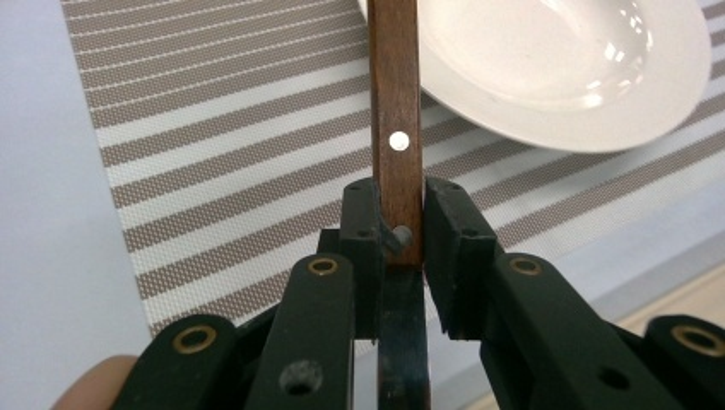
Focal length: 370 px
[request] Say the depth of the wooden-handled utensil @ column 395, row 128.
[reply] Estimated at 0.10m.
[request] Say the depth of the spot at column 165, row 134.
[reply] Estimated at 0.19m.
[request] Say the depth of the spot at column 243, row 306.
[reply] Estimated at 0.16m.
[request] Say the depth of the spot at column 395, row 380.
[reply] Estimated at 0.09m.
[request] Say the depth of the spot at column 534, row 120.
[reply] Estimated at 0.19m.
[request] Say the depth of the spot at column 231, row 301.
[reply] Estimated at 0.16m.
